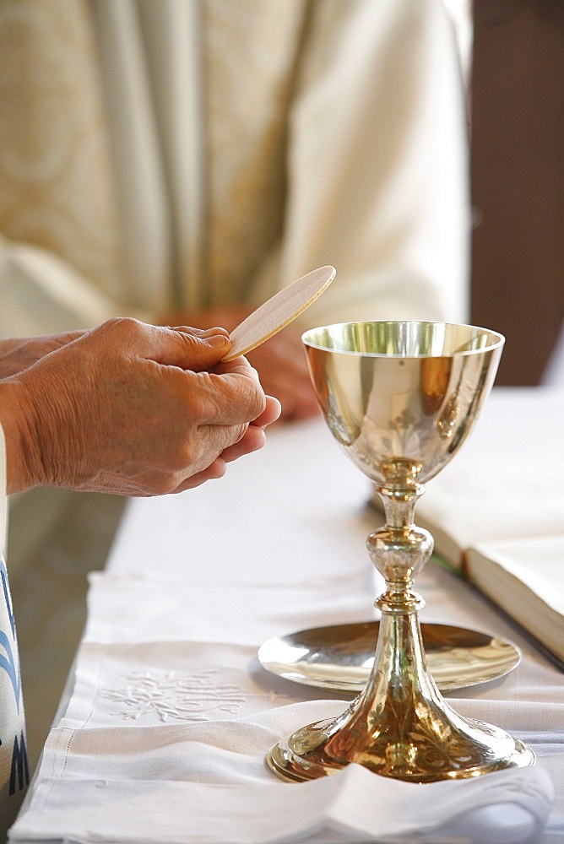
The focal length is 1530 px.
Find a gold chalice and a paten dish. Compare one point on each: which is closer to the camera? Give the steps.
Gold chalice: at (399, 453), depth ≈ 72.2 cm
Paten dish: at (357, 657), depth ≈ 86.0 cm
Comparison: 72.2 < 86.0
Closer: gold chalice
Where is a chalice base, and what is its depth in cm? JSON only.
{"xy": [398, 726], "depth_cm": 73.4}
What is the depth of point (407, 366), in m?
0.692
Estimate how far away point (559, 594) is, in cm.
87.5
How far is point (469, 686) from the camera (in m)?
0.819
